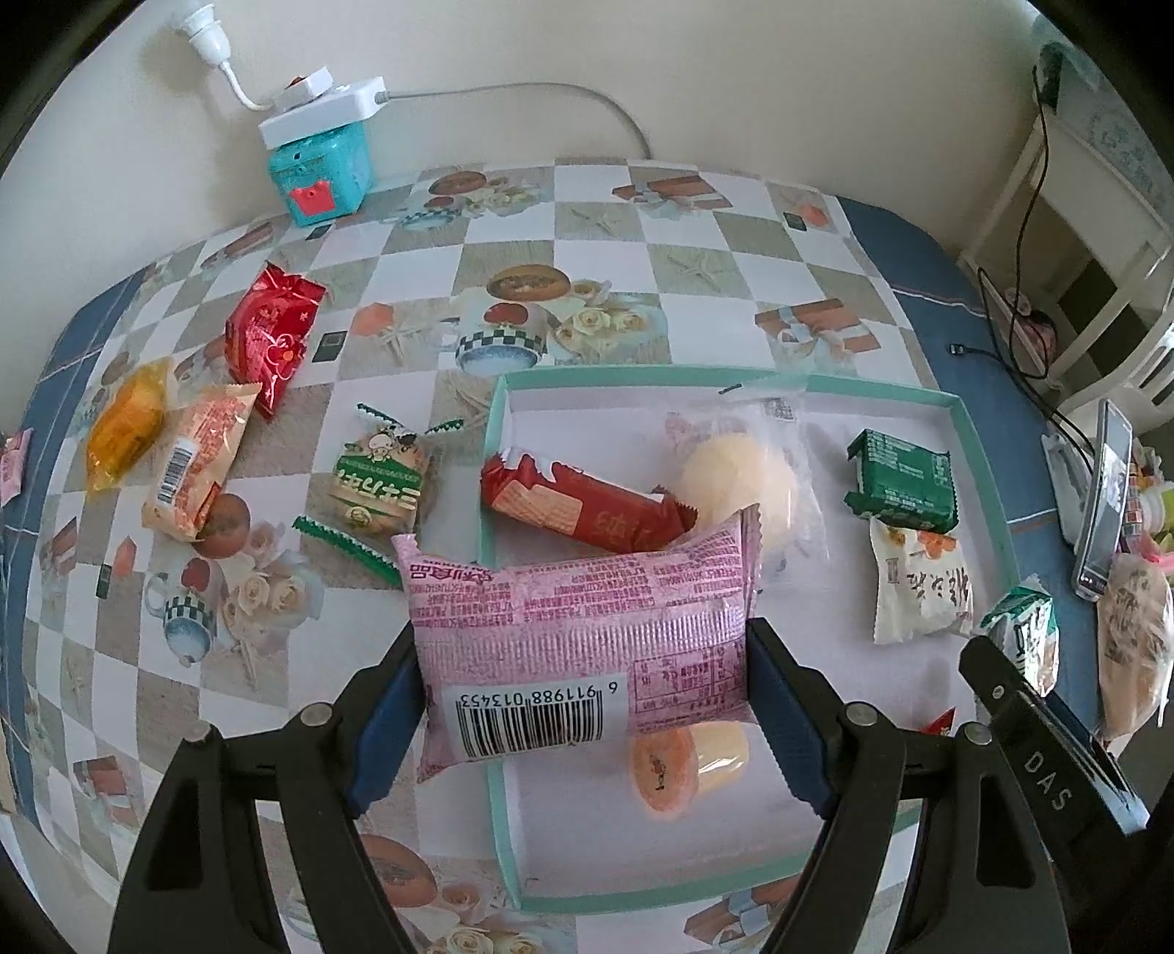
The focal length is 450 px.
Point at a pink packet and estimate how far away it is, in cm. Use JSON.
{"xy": [580, 646], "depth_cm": 9.2}
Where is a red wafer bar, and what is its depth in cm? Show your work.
Position in the image: (588, 511)
Edges: (576, 540), (594, 477)
Size in pixels = √((594 - 576)² + (540 - 477)²) = 66 px
Physical size ≈ 2.3 cm
Distance = focal length · physical size / size in pixels = 450 · 2.3 / 66 = 15.7 cm
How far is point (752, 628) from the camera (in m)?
0.099
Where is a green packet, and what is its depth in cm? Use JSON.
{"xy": [903, 481], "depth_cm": 19.0}
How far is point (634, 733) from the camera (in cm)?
9.5
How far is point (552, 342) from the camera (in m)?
0.244
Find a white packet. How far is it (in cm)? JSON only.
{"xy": [921, 588], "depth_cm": 17.5}
